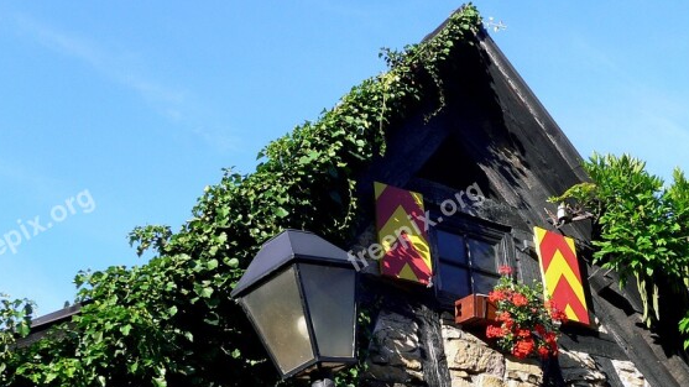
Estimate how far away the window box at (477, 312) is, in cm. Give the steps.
Opposite edges: (454, 310), (495, 310)
Actual span ≈ 25.3 cm
Span in the image = 495 - 454 = 41 px
Focal length ≈ 1060 px
Distance from the camera = focal length · actual span / span in the image = 1060 · 25.3 / 41 = 654.1 cm
